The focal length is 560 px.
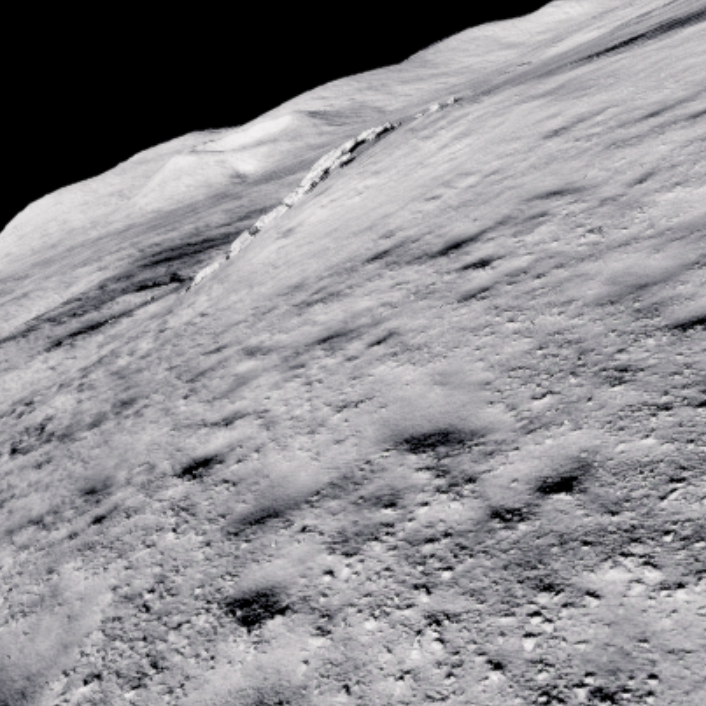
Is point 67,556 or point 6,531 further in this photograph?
point 6,531

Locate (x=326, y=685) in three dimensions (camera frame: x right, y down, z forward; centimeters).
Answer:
(-15, 187, 295)

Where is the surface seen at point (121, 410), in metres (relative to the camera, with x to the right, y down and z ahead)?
(-4.70, 1.23, 11.68)

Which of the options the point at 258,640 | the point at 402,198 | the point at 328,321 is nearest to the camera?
the point at 258,640

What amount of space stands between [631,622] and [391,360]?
444cm

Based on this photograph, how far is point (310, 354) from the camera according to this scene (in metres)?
8.34

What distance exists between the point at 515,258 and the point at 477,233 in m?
1.61

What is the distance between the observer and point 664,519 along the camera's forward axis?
285 centimetres

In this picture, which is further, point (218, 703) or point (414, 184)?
point (414, 184)

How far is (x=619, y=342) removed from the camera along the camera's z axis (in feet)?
15.3

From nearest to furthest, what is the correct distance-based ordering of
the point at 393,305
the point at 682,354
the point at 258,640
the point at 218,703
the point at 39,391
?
1. the point at 218,703
2. the point at 258,640
3. the point at 682,354
4. the point at 393,305
5. the point at 39,391

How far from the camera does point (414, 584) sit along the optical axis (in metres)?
3.32

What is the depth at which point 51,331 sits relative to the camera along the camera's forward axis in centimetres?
4884

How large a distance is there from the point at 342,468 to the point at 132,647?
2.21m

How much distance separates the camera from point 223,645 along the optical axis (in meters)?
3.69

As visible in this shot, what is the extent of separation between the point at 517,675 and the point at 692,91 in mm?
10365

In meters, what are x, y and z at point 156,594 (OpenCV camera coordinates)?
(-1.69, 2.10, 4.71)

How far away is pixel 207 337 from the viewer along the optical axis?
1327 cm

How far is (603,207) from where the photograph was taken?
762 cm

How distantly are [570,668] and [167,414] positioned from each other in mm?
8386

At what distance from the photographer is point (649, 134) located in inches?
353

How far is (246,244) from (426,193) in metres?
13.5

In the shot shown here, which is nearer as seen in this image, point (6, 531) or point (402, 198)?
point (6, 531)
